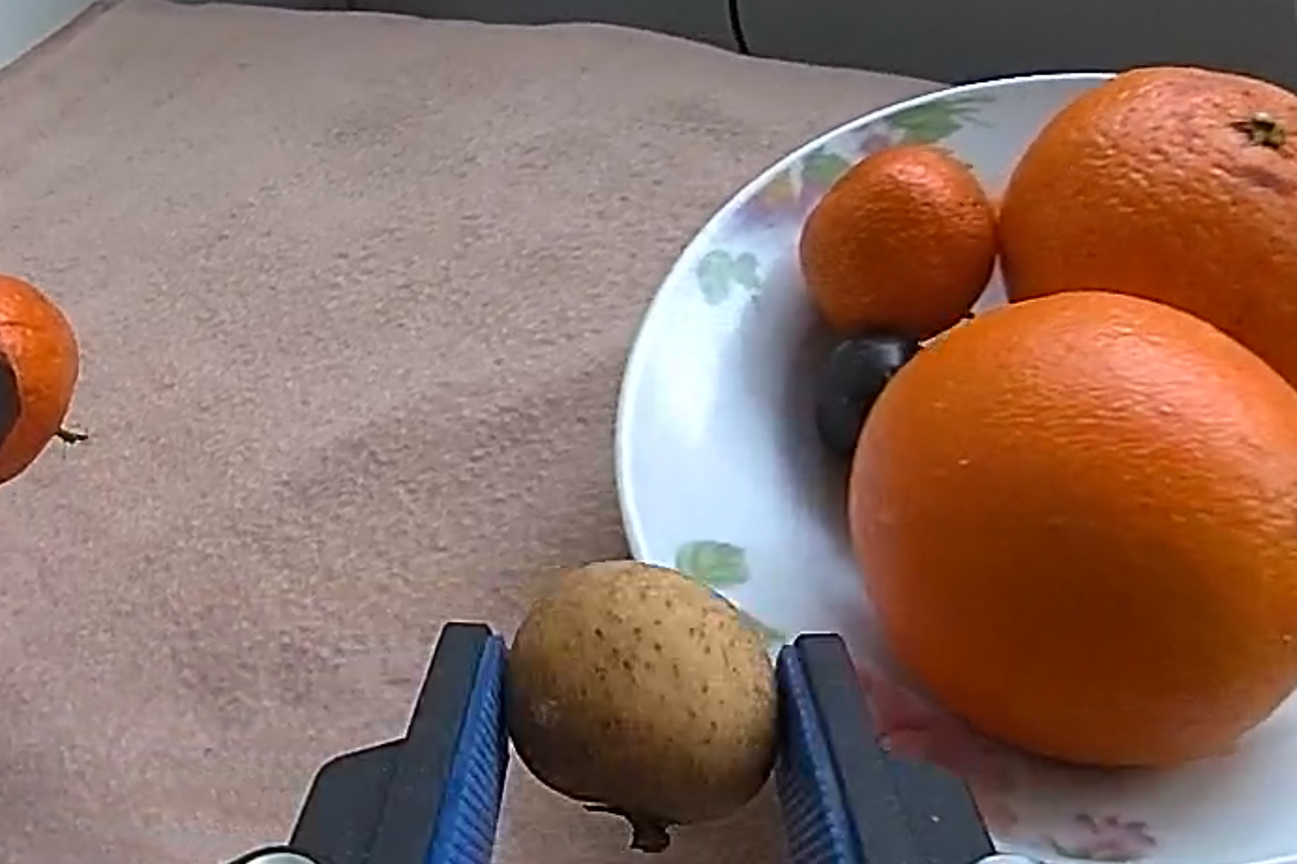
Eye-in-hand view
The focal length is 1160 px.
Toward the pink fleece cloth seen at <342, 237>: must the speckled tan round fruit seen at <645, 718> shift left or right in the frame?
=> Left.
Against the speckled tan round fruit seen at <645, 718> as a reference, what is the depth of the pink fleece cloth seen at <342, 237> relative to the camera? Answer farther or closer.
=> Farther.
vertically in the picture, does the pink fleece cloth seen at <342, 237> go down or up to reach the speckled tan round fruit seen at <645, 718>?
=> Down.
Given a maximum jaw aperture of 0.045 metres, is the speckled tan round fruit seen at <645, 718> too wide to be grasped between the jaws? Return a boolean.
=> False
